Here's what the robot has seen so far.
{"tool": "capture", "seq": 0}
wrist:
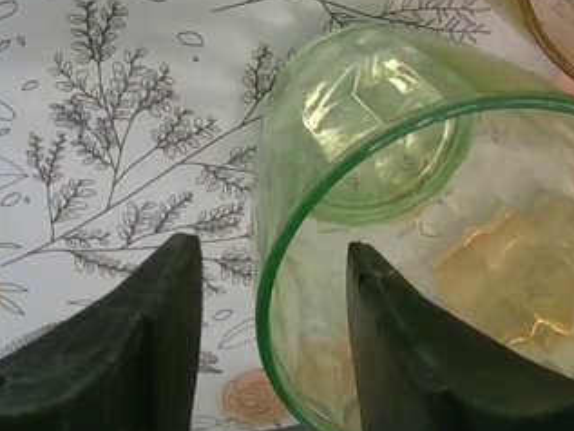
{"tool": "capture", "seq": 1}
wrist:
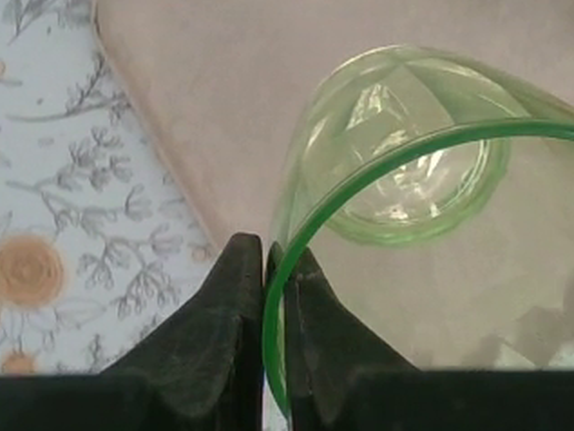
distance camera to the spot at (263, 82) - 33 cm
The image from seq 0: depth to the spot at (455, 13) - 20 cm
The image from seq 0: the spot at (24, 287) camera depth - 22 cm
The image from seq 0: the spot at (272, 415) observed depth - 27 cm
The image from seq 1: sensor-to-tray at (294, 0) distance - 32 cm
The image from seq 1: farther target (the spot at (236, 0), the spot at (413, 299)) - the spot at (236, 0)
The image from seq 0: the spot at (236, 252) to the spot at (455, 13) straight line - 10 cm
